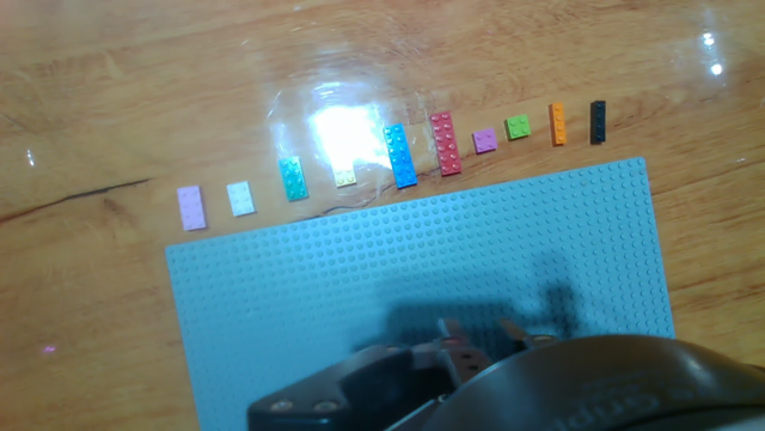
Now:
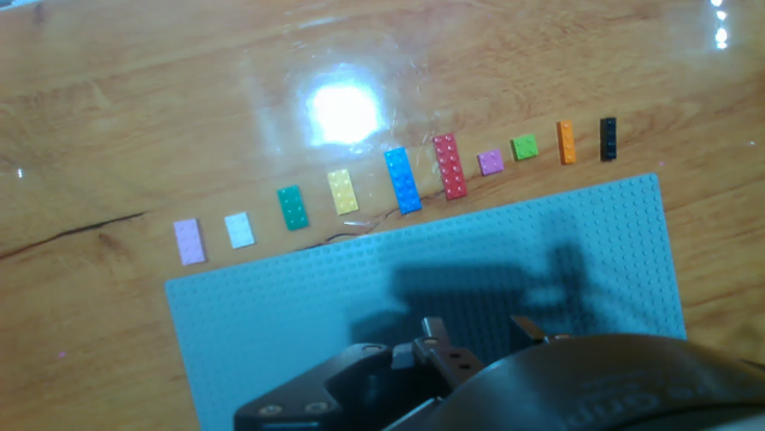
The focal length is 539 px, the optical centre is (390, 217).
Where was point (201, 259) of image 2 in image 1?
[202, 225]
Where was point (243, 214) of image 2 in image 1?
[244, 183]
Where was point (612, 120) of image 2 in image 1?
[602, 103]
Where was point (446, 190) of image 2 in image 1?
[441, 167]
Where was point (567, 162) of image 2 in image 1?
[558, 143]
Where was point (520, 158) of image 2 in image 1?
[513, 138]
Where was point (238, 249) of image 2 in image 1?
[238, 217]
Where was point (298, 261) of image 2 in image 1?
[296, 231]
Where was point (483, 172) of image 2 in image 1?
[477, 151]
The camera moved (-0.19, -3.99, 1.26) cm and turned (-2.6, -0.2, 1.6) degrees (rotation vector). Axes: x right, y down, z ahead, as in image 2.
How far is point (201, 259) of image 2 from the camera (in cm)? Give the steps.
Same point in image 1: (202, 225)
Lens distortion: small
Corrected for the turn = (202, 225) rotated by (2.6, 0.2, -1.6) degrees = (204, 206)
Disparity in y = 206 − 259 = -53 px
Pixels from centre = 206 − 217 = -11 px
Depth = (focal length × move down − pixels from centre × move ahead) ÷ disparity = (539 × (-3.99) − (-11) × 1.26) ÷ (-53) = (-2150.61 − (-13.86)) ÷ (-53) = -2136.75 ÷ (-53) = 40.3 cm
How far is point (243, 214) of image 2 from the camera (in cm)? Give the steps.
Same point in image 1: (244, 183)
Lens distortion: small
Corrected for the turn = (244, 183) rotated by (2.6, 0.2, -1.6) degrees = (244, 162)
Disparity in y = 162 − 214 = -52 px
Pixels from centre = 162 − 217 = -55 px
Depth = (focal length × move down − pixels from centre × move ahead) ÷ disparity = (539 × (-3.99) − (-55) × 1.26) ÷ (-52) = (-2150.61 − (-69.3)) ÷ (-52) = -2081.31 ÷ (-52) = 40.0 cm
